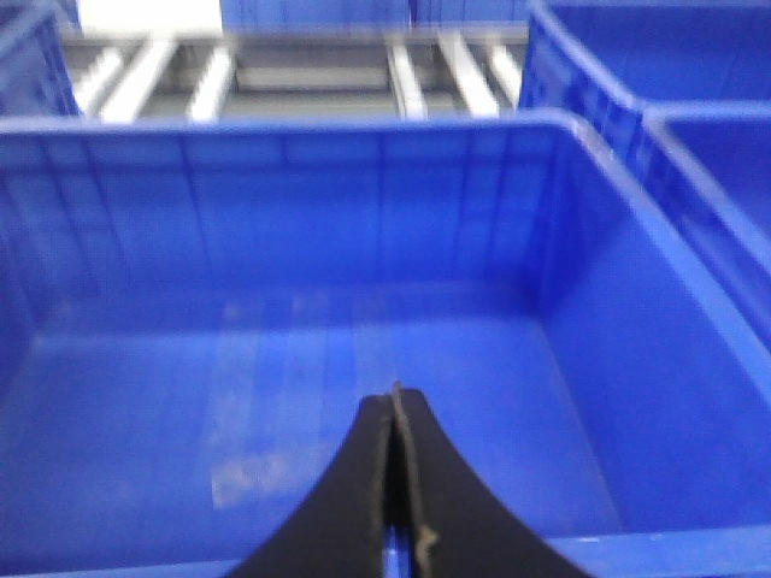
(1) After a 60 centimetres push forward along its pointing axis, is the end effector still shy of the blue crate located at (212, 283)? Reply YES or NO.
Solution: NO
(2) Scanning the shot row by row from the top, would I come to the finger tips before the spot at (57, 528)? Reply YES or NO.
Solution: YES
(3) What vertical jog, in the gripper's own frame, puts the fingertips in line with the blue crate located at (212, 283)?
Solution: 10.4 centimetres down
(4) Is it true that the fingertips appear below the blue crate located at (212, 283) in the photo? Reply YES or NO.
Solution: YES
